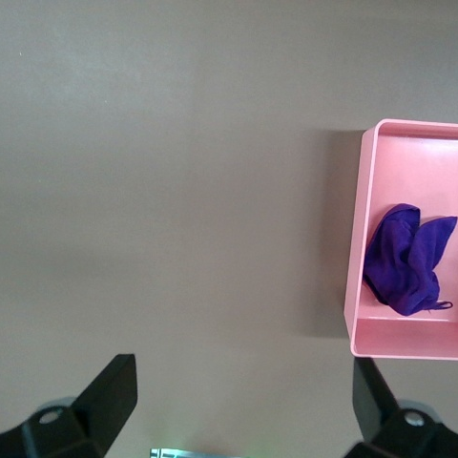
What is the distance that the fingertips are from the pink bin @ 357,239?
The gap from the gripper tips to the pink bin @ 357,239 is around 15.3 inches.

How far is it from the fingertips to the cloth @ 405,259?
The distance from the fingertips to the cloth @ 405,259 is 16.9 inches.

